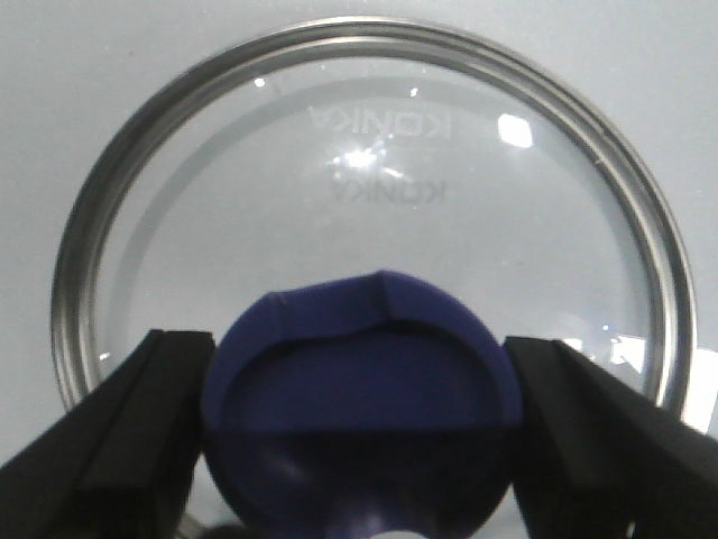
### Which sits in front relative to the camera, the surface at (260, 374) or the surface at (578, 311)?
The surface at (260, 374)

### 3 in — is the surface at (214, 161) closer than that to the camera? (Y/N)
N

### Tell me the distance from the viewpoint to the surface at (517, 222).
6.2 in

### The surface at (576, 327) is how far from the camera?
6.3 in

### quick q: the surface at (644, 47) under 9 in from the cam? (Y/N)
Y

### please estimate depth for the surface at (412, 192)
6.3 in

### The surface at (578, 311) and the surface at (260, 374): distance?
4.2 in

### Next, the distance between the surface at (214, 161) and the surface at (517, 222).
3.6 in

